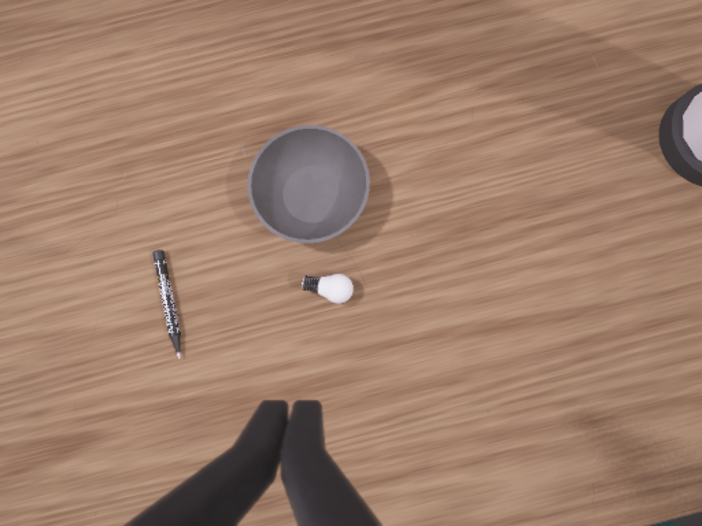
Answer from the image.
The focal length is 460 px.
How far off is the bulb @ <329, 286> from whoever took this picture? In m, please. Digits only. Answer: 0.364
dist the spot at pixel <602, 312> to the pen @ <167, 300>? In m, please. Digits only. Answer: 0.360
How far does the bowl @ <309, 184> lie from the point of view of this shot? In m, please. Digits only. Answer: 0.397
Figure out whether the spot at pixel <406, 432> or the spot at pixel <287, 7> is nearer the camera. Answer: spot at pixel <406, 432>
